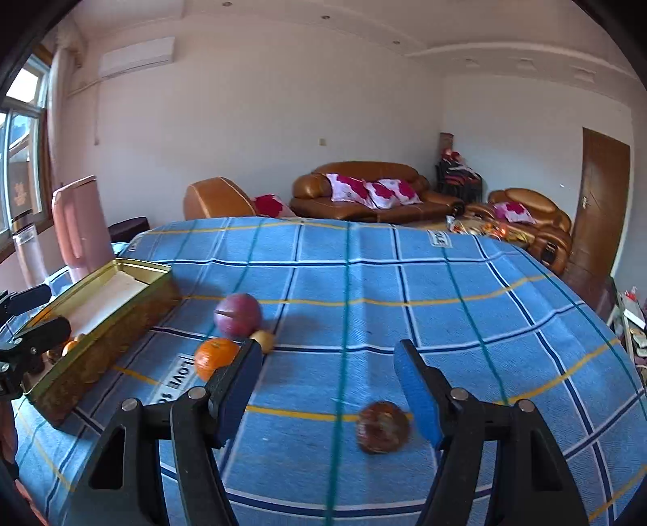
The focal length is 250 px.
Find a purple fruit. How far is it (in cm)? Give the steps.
Pixel: (237, 314)
Edge pixels: (225, 298), (252, 333)
Size in pixels = sqrt((252 - 225)^2 + (333 - 298)^2) = 44 px
True size ≈ 4.4 cm
Distance = focal length * true size / size in pixels = 250 * 4.4 / 44 = 25.0 cm
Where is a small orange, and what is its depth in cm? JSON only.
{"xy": [216, 353], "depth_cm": 18.9}
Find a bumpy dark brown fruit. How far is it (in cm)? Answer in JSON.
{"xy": [383, 424], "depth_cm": 14.4}
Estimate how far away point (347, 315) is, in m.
0.285
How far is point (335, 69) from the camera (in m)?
2.239
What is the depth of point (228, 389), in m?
0.075
